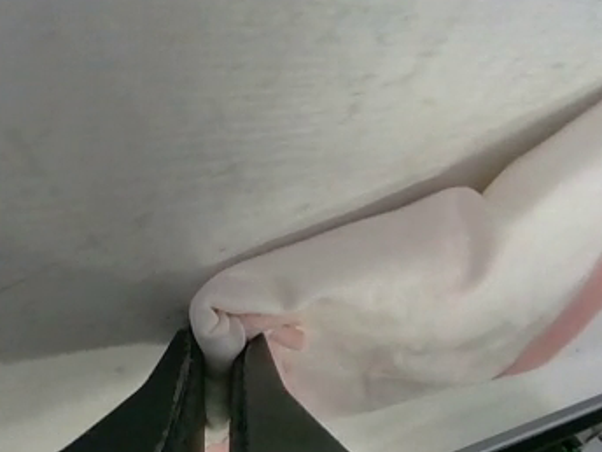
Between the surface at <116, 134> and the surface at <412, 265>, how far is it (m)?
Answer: 0.074 m
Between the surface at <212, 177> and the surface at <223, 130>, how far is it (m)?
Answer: 0.010 m
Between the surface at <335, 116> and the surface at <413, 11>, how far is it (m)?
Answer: 0.021 m
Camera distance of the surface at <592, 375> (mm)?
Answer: 406 mm
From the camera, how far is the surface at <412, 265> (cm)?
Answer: 14.8 cm
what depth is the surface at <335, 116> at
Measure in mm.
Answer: 120 mm
